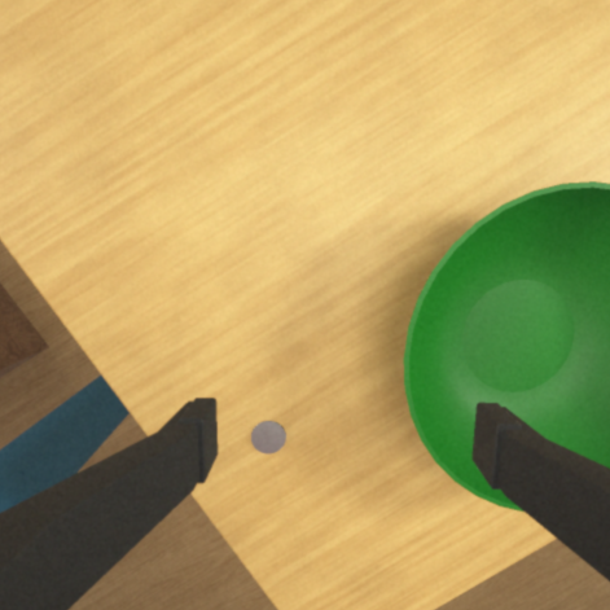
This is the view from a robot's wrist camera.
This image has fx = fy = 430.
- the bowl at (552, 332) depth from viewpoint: 294 mm
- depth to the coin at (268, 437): 297 mm
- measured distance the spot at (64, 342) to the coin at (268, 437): 1133 mm
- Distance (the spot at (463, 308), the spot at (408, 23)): 178 mm
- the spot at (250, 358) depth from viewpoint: 290 mm
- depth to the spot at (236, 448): 299 mm
